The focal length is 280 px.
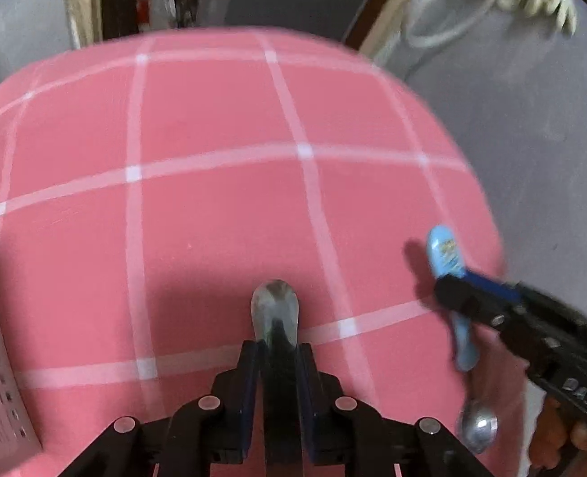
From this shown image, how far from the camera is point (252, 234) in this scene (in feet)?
0.488

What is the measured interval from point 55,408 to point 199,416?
0.340 ft

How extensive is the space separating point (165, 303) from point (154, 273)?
0.017 m

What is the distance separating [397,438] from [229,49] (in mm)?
273

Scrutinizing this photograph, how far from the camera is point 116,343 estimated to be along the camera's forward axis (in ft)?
0.357

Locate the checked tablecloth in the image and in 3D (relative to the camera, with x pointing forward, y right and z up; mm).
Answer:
(208, 218), at (145, -45, 11)

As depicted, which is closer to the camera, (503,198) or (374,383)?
(374,383)

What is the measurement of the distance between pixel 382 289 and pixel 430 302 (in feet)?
0.124

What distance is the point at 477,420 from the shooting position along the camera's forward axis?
128 millimetres

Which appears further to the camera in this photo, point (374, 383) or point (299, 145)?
point (299, 145)

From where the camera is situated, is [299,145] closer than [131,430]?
No

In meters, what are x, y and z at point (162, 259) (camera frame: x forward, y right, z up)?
(0.132, -0.067, -0.009)

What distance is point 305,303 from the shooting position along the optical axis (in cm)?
14.3

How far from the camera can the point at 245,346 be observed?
0.342 feet

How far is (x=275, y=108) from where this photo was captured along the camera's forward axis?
18.0cm

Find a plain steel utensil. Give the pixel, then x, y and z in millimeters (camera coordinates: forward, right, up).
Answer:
[276,311], at (119, -7, -32)

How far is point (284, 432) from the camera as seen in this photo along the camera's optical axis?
0.278 feet

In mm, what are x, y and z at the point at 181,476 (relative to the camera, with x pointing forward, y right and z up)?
(39, -24, -50)

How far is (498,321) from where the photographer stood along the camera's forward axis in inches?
4.47
